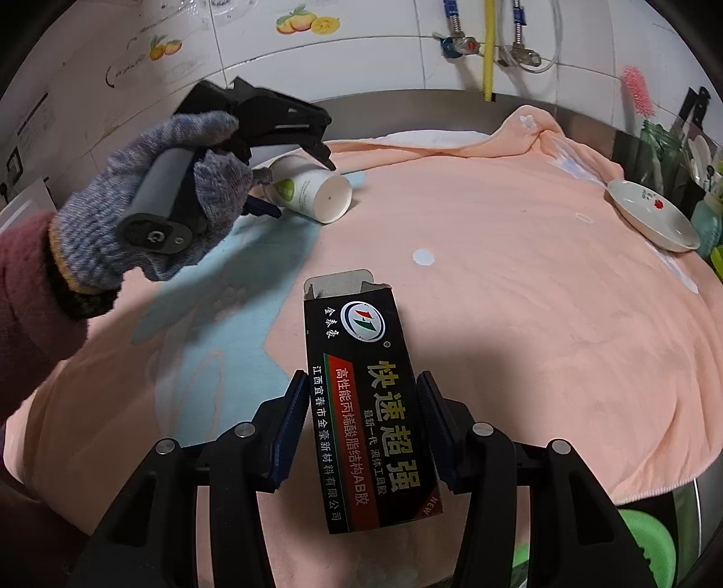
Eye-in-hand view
(1) how far away is the spot at (270,345) from the camera in this shot
(in inches)
Solution: 7.3 inches
(2) How much distance separates the camera from the spot at (405,101)? (in inches)
Solution: 14.5 inches
(3) I'd like to know the distance between the spot at (494,520) and the spot at (489,235). (in inches)
Solution: 9.5 inches
(4) Determine whether the spot at (222,163) or the spot at (489,235) is closer to the camera.
Solution: the spot at (222,163)
(5) What depth would a depth sensor at the camera report for the spot at (494,520)? (in inches)
Solution: 1.7 inches
(6) From where this photo was taken, how far away is the spot at (276,239)? (in inches)
Solution: 11.0 inches
